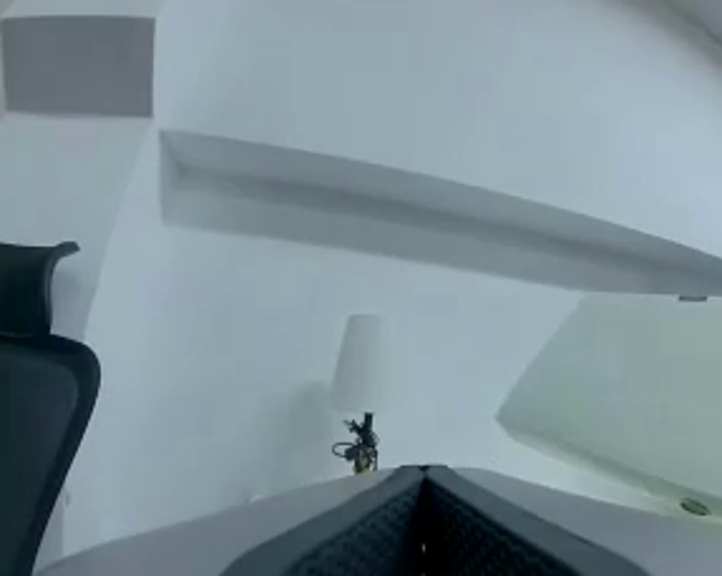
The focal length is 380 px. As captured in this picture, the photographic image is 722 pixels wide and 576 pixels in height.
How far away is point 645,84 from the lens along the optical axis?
3.739 ft

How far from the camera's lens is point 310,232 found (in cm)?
93.4

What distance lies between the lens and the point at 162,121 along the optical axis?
0.773 meters

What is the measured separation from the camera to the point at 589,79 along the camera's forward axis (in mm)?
1065

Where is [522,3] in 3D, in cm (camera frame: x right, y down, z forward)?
(56.7, -106.1, 111.2)

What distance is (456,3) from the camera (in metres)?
1.038

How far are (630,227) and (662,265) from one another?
1.153ft

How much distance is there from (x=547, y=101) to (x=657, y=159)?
0.478m

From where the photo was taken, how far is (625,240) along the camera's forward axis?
98.5cm

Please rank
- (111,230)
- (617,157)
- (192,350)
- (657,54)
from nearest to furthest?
1. (111,230)
2. (192,350)
3. (617,157)
4. (657,54)

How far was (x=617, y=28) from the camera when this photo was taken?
1213mm

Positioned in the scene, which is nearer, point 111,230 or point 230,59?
point 111,230

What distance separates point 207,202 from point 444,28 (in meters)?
0.852

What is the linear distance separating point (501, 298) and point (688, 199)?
82.2 cm

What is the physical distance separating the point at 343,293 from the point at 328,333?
10.3 cm

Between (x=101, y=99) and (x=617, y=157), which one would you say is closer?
(x=101, y=99)

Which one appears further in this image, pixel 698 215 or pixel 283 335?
pixel 698 215

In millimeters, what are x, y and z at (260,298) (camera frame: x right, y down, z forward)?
(-233, 24, 877)

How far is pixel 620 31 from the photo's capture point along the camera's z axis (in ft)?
3.977

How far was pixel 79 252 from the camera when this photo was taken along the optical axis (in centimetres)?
65.2

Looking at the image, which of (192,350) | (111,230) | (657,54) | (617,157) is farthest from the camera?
(657,54)

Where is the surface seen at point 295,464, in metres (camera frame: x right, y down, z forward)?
(-0.148, 0.383, 0.796)

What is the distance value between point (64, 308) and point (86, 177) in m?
0.268
